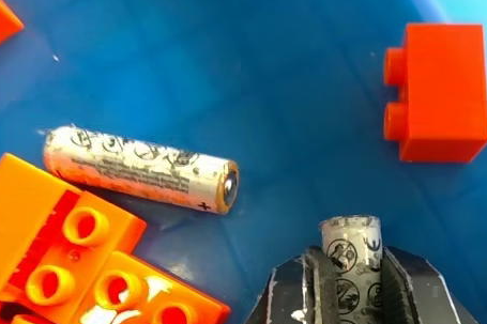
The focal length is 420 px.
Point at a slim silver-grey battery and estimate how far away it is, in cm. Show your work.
Location: (134, 167)
Edges: (44, 148), (236, 189)
Size in pixels = √((236 − 44)² + (189 − 148)²) = 196 px
Real size ≈ 4.9 cm
Distance from the camera = focal length × real size / size in pixels = 420 × 4.9 / 196 = 10.5 cm
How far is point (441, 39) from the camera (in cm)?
10.1
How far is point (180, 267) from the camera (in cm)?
11.0
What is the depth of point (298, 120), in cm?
11.8
